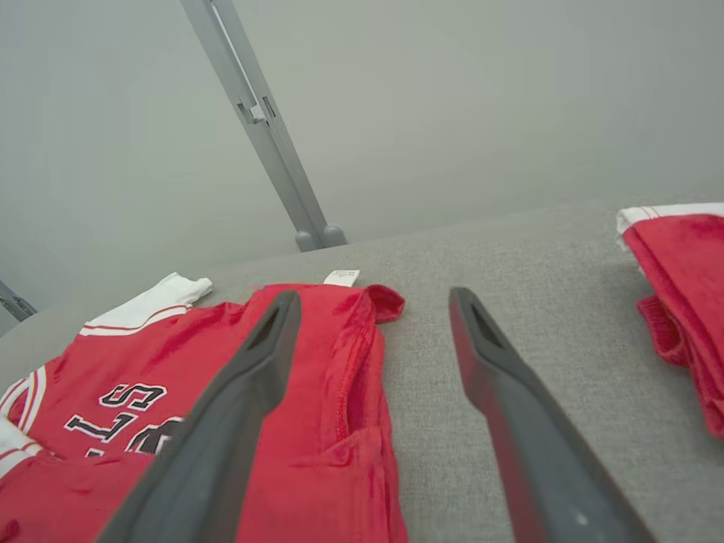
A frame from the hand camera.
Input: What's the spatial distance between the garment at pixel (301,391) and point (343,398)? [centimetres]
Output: 4.6 centimeters
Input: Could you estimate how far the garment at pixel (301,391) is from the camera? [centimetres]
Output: 25.7 centimeters
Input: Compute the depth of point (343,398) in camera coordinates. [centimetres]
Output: 22.4 centimeters
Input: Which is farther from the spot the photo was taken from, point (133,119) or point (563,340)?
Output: Point (133,119)
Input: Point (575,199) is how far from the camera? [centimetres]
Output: 63.9 centimeters
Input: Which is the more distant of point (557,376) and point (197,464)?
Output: Point (557,376)
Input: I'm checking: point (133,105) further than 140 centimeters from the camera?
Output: No
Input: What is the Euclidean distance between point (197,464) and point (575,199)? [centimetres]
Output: 71.9 centimeters
